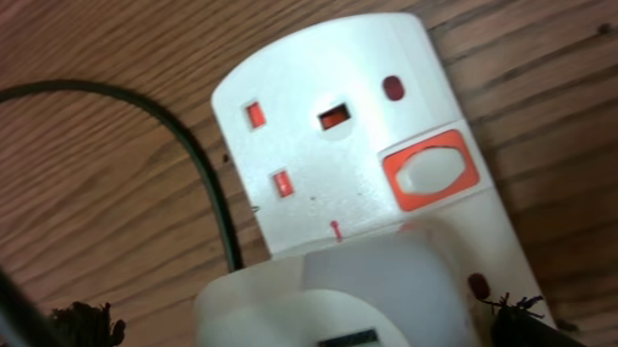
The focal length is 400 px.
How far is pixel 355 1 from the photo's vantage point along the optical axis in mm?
130

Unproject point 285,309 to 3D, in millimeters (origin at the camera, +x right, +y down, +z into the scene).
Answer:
(-5, 28, 81)

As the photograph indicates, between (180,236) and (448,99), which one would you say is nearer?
(448,99)

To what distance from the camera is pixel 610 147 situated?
107 mm

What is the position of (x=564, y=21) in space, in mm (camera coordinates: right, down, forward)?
(70, -41, 109)

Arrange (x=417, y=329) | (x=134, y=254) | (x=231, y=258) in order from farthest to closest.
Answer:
(x=134, y=254) > (x=231, y=258) > (x=417, y=329)

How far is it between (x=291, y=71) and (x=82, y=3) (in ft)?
0.41

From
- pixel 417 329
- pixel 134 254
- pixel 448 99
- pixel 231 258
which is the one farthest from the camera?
pixel 134 254

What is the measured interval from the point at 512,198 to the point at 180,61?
0.13 meters

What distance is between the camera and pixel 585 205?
110mm

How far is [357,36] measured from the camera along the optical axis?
105mm

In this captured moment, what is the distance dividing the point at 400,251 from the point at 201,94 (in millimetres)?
109

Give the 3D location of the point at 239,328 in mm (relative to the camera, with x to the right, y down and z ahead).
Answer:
(-15, 34, 86)

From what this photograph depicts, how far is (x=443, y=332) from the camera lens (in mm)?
71

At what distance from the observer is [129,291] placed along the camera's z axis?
0.18 m

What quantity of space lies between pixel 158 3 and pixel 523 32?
133 mm

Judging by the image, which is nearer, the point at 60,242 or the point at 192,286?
the point at 192,286

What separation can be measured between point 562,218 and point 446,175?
0.132 ft

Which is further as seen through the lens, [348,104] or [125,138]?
[125,138]

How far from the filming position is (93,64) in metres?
0.18

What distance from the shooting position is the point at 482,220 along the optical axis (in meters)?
0.10

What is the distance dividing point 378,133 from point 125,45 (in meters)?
0.12

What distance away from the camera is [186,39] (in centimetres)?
15.6
